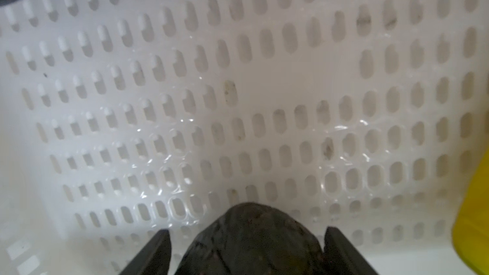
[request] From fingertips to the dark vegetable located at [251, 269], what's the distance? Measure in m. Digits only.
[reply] 0.026
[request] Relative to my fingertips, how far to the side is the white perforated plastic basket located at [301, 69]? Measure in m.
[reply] right by 0.024
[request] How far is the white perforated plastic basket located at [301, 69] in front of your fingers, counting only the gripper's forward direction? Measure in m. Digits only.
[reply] 0.029
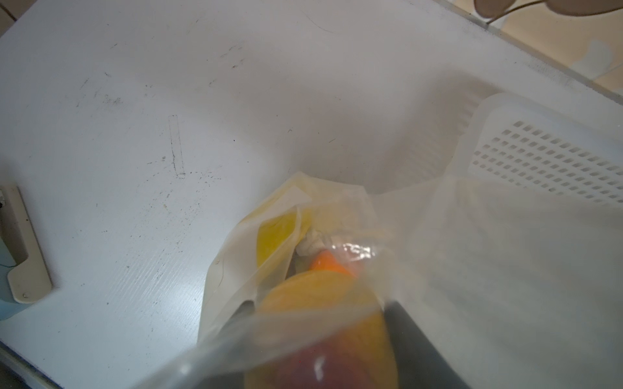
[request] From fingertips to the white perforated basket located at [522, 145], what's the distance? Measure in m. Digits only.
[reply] 0.298
